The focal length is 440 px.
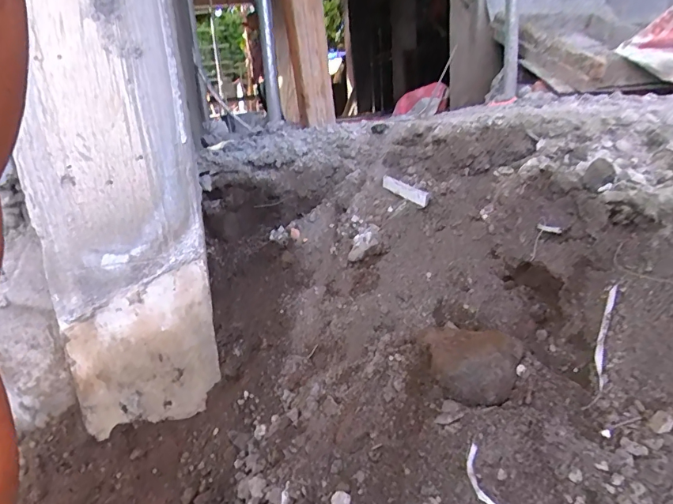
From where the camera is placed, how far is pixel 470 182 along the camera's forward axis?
3.717ft

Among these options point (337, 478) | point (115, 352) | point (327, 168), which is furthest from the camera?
point (327, 168)

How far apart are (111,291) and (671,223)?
115.0 centimetres

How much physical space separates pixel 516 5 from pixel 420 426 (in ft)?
5.18

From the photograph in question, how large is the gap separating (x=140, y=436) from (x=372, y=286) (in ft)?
2.33

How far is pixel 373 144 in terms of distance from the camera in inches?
53.97

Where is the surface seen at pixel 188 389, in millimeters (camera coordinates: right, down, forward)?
(-385, 357, 1127)

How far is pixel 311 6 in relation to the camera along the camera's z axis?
136.3 centimetres

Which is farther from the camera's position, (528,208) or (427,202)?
(427,202)

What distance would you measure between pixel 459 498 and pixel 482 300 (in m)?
0.46

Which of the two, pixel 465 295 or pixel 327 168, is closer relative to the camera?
pixel 465 295

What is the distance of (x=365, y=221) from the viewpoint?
1.21m

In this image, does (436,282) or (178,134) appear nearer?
(178,134)

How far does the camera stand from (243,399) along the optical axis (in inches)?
42.97

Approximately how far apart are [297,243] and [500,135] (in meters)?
0.59

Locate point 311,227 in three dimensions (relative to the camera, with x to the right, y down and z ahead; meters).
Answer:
(-0.073, -0.068, 1.246)

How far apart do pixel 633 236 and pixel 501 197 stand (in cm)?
27.9

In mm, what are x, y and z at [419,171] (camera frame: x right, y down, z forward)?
(220, -216, 1217)

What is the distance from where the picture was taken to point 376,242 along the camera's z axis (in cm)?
113.1

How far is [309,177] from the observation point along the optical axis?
1.26 metres

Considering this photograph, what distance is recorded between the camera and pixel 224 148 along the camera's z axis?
1424 mm

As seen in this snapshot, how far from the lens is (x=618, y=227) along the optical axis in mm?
917

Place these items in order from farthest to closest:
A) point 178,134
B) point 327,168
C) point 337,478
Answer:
point 327,168 → point 178,134 → point 337,478
